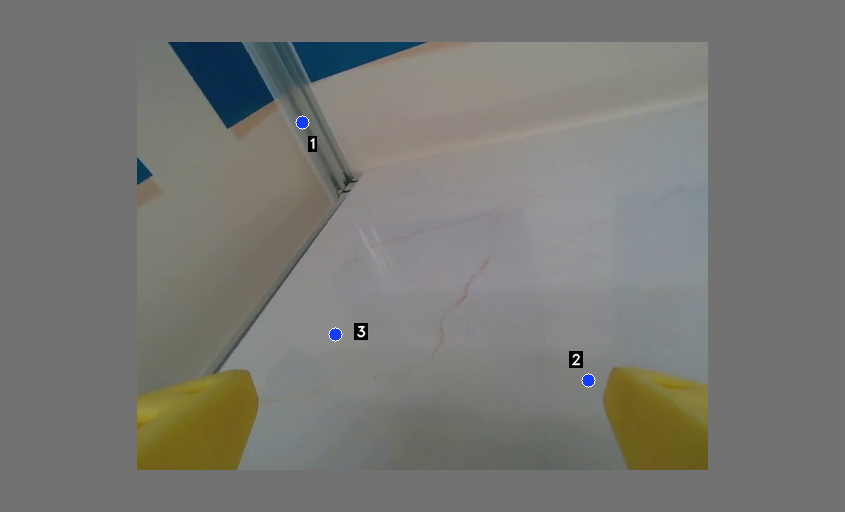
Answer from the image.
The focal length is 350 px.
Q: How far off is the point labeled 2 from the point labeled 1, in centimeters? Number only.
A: 48.3
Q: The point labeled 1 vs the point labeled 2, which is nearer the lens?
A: point labeled 2
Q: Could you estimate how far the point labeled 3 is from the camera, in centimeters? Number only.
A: 27.4
